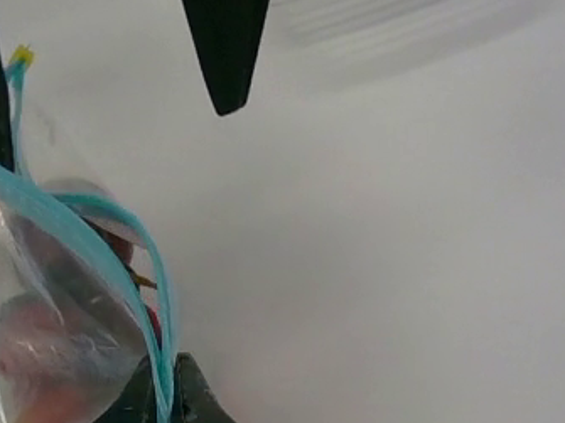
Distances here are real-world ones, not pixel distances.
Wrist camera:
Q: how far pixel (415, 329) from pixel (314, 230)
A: 99 mm
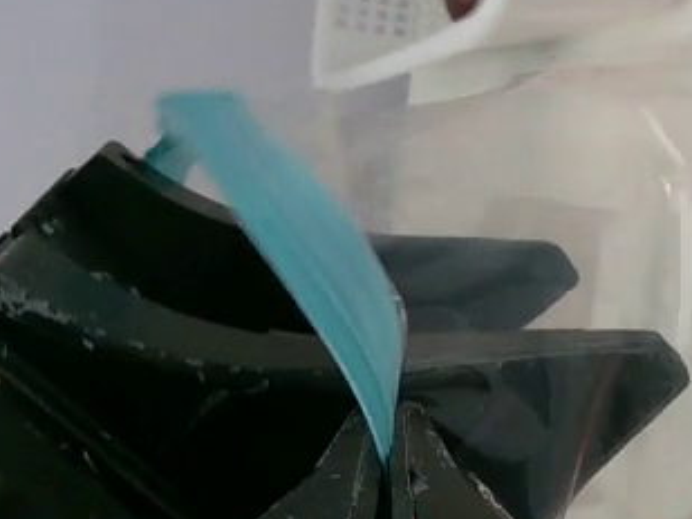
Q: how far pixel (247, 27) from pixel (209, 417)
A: 701 mm
